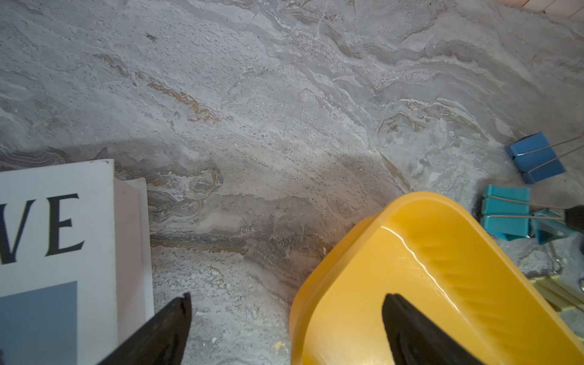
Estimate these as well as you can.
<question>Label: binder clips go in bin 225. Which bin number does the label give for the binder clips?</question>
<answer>The label says the binder clips go in bin 225.</answer>
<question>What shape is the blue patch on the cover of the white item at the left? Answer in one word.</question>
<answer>Rectangle</answer>
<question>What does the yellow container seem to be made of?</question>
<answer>It seems to be made of smooth plastic.</answer>
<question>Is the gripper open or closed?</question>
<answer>The gripper is open.</answer>
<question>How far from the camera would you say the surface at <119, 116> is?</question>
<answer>about 17.6 centimetres</answer>
